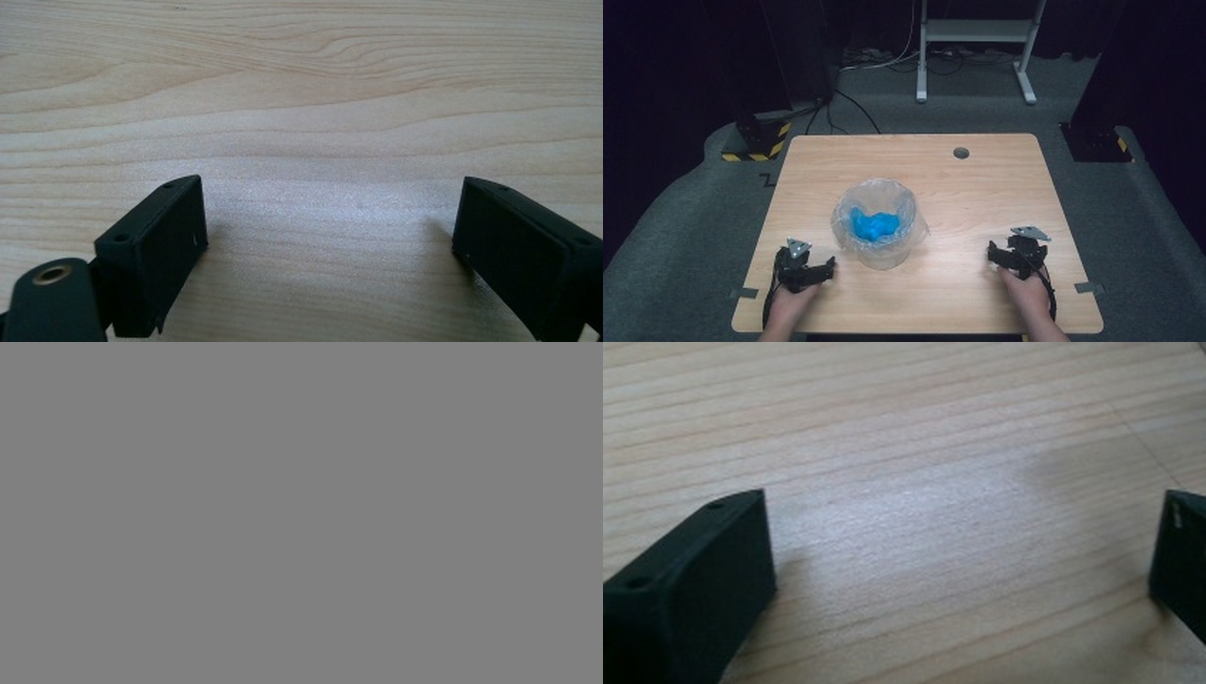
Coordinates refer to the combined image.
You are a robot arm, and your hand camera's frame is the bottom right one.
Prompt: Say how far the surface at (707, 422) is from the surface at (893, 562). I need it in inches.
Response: 2.5 in

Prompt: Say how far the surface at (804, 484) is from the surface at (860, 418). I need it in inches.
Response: 1.0 in

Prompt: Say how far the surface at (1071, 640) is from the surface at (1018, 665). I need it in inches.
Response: 0.5 in

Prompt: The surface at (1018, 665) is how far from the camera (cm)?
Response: 9.1 cm

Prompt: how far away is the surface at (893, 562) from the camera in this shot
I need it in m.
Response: 0.101 m

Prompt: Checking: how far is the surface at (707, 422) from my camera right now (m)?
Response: 0.118 m

